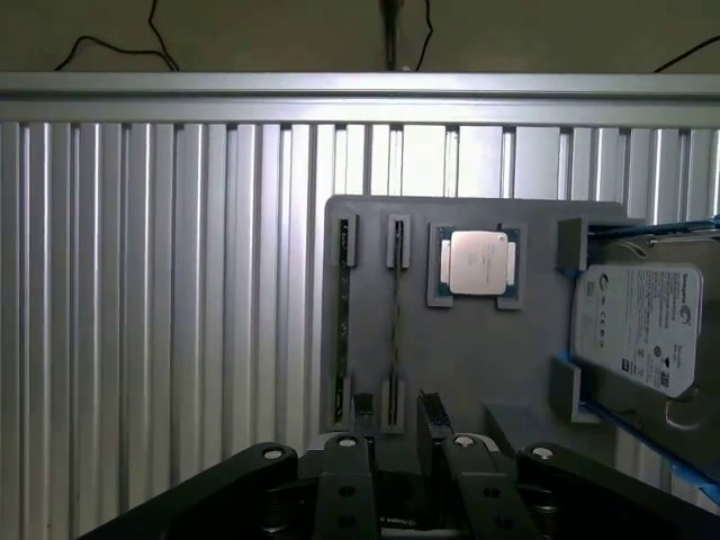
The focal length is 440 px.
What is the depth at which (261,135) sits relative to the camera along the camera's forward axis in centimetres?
32.0

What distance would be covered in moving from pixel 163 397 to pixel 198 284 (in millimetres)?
89

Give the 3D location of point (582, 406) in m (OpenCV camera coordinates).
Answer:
(0.139, 0.082, 0.273)

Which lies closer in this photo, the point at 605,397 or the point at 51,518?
the point at 605,397

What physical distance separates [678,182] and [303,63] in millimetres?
1020

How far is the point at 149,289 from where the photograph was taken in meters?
0.33

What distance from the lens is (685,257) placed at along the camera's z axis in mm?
192

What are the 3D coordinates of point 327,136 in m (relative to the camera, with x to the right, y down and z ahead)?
(-0.022, -0.099, 0.317)

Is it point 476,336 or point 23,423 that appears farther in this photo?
point 23,423

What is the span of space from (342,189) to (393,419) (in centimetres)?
16.3

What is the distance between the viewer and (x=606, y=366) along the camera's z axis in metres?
0.25

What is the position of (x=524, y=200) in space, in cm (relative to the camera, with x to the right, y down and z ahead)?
(11.4, -5.1, 30.4)

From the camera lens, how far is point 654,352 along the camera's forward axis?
21.0 cm

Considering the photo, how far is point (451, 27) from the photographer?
1.08 metres

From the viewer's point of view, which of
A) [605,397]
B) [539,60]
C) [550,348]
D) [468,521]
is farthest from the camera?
[539,60]

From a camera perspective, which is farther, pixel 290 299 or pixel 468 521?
pixel 290 299

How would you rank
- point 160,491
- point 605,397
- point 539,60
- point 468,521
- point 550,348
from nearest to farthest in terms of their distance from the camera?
1. point 468,521
2. point 605,397
3. point 550,348
4. point 160,491
5. point 539,60

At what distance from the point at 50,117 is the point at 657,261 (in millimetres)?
411

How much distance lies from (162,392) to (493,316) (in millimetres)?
247

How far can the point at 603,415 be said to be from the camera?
0.835 ft

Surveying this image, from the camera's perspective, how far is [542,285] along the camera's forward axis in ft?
1.00

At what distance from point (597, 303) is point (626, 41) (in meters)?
1.11

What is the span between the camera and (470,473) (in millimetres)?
91
